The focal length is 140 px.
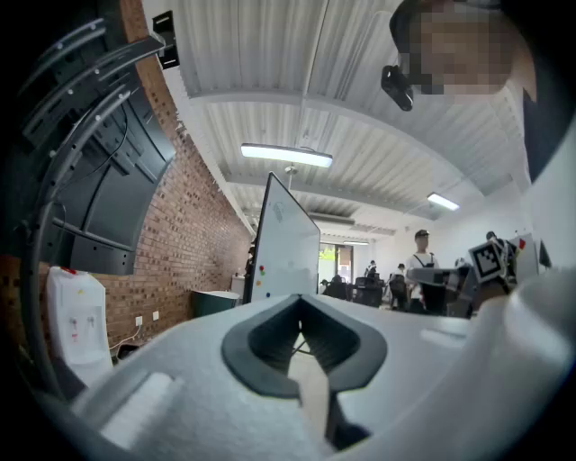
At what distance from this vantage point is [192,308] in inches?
61.28

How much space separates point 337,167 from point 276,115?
1165 millimetres

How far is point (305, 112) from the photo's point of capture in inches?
47.17

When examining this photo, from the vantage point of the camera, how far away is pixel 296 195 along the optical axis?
2.766 metres

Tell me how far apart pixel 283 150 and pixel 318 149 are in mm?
612

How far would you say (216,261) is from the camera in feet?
7.799

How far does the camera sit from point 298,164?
6.502 feet

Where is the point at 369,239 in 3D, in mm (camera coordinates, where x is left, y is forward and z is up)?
(-2464, 3875, -329)

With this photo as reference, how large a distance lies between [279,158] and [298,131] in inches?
16.26

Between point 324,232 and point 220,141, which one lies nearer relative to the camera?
point 220,141

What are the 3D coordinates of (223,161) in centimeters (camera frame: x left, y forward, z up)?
(111.1, 200.1, 111.8)

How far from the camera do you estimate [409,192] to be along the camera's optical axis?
2.060 meters

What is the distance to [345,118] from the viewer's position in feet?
3.912

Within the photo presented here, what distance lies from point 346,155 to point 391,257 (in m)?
3.399

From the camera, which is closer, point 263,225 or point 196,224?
point 263,225

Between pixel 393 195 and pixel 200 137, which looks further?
pixel 393 195

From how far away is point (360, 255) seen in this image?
151.76 inches

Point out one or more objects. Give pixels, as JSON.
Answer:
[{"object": "whiteboard", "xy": [289, 242]}]
